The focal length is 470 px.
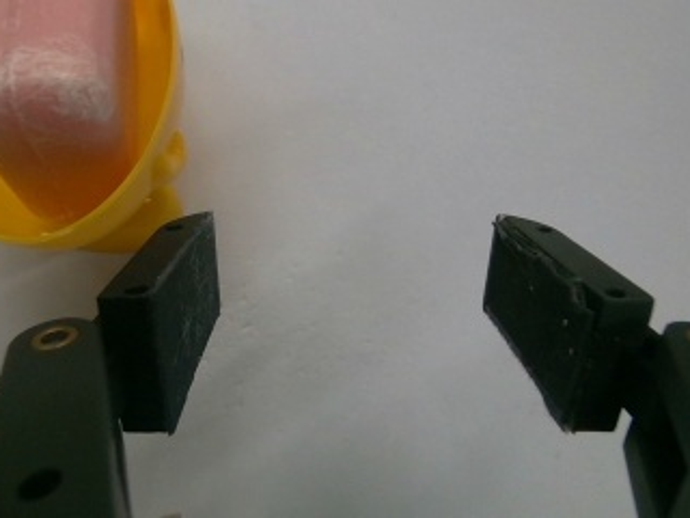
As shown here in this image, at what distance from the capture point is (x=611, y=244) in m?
0.188

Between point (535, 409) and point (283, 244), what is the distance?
99mm

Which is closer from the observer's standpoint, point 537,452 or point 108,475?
point 108,475

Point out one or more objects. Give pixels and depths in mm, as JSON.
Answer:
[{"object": "dish", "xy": [149, 162], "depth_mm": 105}, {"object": "pink bar", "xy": [50, 98], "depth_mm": 86}]

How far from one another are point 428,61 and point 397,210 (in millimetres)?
85

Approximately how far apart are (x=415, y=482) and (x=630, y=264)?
12.0 cm

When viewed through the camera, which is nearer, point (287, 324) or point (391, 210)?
point (287, 324)

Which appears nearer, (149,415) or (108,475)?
(108,475)

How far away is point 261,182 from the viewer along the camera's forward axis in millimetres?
171

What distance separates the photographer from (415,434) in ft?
0.465

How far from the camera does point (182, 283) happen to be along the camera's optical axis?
86mm

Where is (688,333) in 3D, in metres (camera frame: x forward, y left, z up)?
(0.074, -0.053, -0.011)

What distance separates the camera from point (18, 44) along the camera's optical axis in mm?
85

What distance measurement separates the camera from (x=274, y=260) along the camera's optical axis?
15.9 centimetres

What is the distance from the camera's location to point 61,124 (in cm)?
8.9

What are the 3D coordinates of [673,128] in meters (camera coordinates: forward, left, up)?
(0.226, -0.154, 0.061)

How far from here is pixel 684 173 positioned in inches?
8.41

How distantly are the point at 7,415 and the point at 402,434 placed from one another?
10.9 cm
